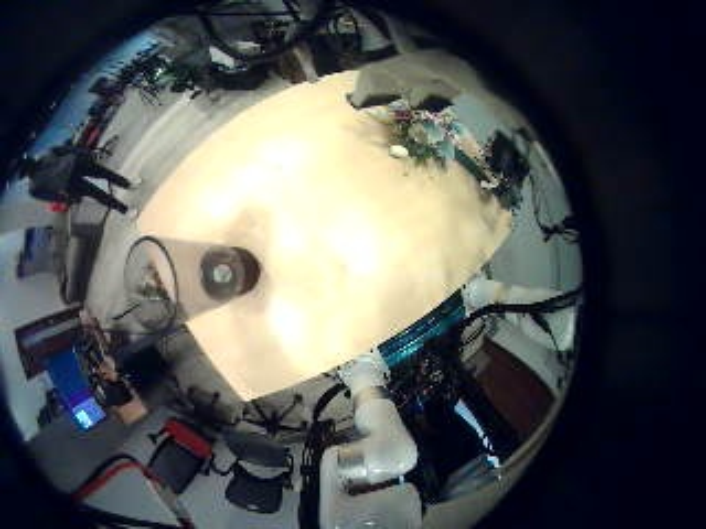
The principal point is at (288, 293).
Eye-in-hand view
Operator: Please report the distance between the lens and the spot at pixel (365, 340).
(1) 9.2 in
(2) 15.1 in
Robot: (2) 15.1 in
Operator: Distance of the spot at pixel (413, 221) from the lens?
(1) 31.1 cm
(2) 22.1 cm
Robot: (1) 31.1 cm
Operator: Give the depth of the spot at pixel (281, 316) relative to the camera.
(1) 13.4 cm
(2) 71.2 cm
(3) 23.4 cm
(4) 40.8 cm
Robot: (4) 40.8 cm
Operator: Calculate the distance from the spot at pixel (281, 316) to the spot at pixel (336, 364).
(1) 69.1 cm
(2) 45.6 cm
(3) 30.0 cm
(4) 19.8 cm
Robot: (4) 19.8 cm
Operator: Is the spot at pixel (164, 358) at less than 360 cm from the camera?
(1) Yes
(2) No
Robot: (1) Yes
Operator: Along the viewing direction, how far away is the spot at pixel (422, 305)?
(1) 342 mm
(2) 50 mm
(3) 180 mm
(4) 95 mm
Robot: (1) 342 mm
